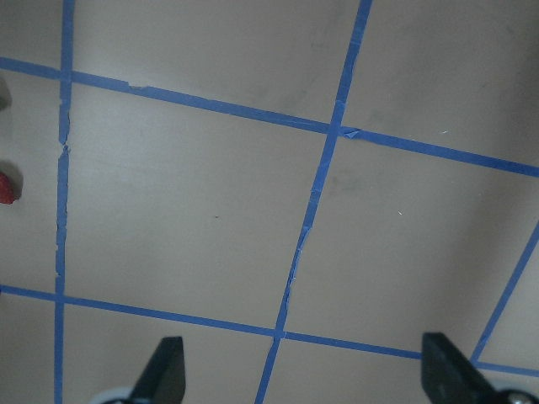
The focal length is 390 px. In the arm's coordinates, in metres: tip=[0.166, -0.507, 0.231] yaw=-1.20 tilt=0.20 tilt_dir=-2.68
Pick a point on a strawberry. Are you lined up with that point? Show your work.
Strawberry: at (6, 189)
Going straight down, the gripper lands at: (280, 192)
Gap right in the picture: about -0.253 m
Gap up in the picture: about 0.016 m
Picture right, in the arm's axes = (cos(yaw), sin(yaw)) = (cos(-1.20), sin(-1.20)) = (0.362, -0.932)
Picture up, in the arm's axes = (-sin(yaw), cos(yaw)) = (0.932, 0.362)
Move = gap right * picture right + gap up * picture up = -0.253 * (0.362, -0.932) + 0.016 * (0.932, 0.362) = (-0.077, 0.242) m
Goal = tip + move = (0.166, -0.507) + (-0.077, 0.242) = (0.089, -0.265) m
Length of the move = sqrt((-0.077)^2 + 0.242^2) = 0.254 m
Lined up (within 0.02 m)? 0.254 >= 0.02, so no
